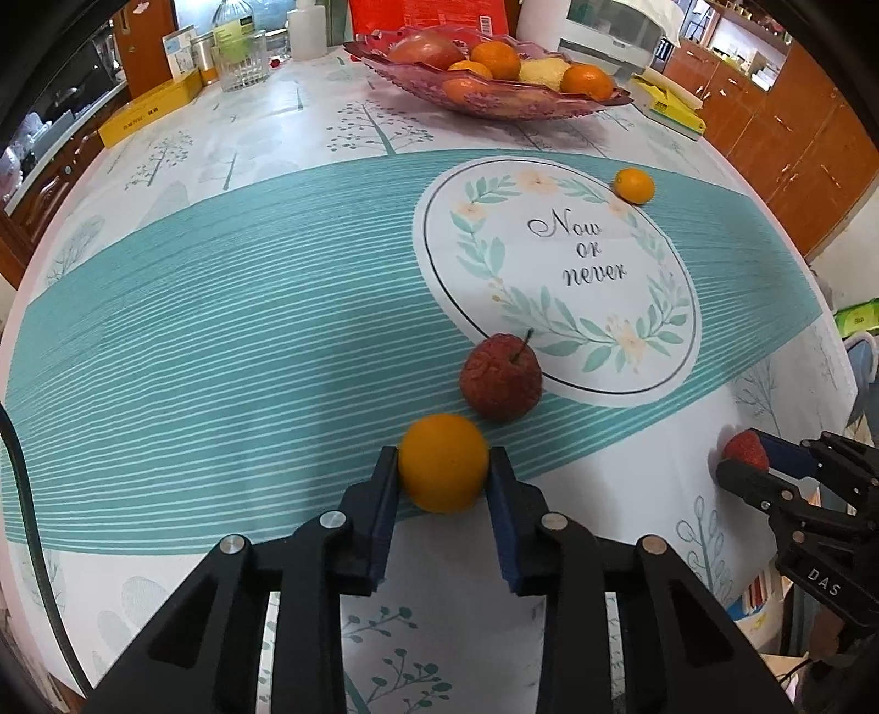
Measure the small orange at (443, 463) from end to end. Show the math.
Real size ≈ 2.9 cm
Endpoints: (398, 463), (488, 463)
Size in pixels = 488 − 398 = 90 px
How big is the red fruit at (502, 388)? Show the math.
Real size ≈ 3.3 cm
Endpoints: (489, 337), (511, 420)
Size in pixels = √((511 − 489)² + (420 − 337)²) = 86 px
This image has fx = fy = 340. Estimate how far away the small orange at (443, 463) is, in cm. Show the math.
Depth = focal length × real size / size in pixels = 340 × 2.9 / 90 = 11.0 cm
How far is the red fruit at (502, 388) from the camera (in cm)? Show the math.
Depth = focal length × real size / size in pixels = 340 × 3.3 / 86 = 13.0 cm
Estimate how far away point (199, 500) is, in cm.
11.2
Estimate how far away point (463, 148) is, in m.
0.22
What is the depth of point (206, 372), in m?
0.13
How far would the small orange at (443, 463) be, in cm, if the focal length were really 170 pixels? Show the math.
Depth = focal length × real size / size in pixels = 170 × 2.9 / 90 = 5.5 cm
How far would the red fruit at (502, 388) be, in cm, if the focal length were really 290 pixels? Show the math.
Depth = focal length × real size / size in pixels = 290 × 3.3 / 86 = 11.1 cm
